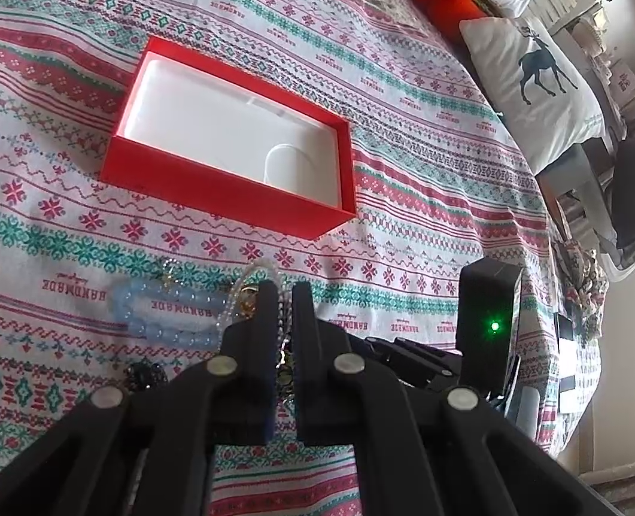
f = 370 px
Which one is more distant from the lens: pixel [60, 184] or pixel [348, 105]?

Of pixel [60, 184] and pixel [348, 105], the more remote from the camera is pixel [348, 105].

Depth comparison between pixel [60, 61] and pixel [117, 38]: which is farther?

Of pixel [60, 61] and pixel [117, 38], the one farther from the camera is pixel [117, 38].

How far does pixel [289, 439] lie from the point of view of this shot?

Looking through the camera, pixel [289, 439] is about 22.2 cm away.

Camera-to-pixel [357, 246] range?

Pixel [357, 246] appears at a camera distance of 33.1 cm.

